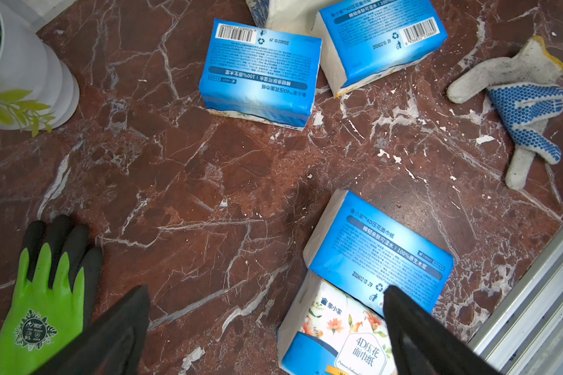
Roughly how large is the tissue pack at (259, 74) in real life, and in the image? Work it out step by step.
Real size ≈ 12.7 cm
Edges: (205, 64), (315, 85)
Size in pixels = √((315 - 205)² + (85 - 64)²) = 112 px
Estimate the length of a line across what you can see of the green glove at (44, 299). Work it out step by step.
Real size ≈ 9.3 cm
Edges: (14, 291), (91, 313)
Size in pixels = √((91 - 14)² + (313 - 291)²) = 80 px
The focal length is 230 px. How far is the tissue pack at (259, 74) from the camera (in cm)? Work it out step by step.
Depth = focal length · real size / size in pixels = 230 · 12.7 / 112 = 26.1 cm
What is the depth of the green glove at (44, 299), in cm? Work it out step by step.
Depth = focal length · real size / size in pixels = 230 · 9.3 / 80 = 26.7 cm
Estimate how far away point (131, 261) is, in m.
0.302
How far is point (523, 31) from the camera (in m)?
0.358
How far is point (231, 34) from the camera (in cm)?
26.7
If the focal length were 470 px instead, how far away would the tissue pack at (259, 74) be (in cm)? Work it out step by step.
Depth = focal length · real size / size in pixels = 470 · 12.7 / 112 = 53.3 cm
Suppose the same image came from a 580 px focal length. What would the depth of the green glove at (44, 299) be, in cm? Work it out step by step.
Depth = focal length · real size / size in pixels = 580 · 9.3 / 80 = 67.4 cm
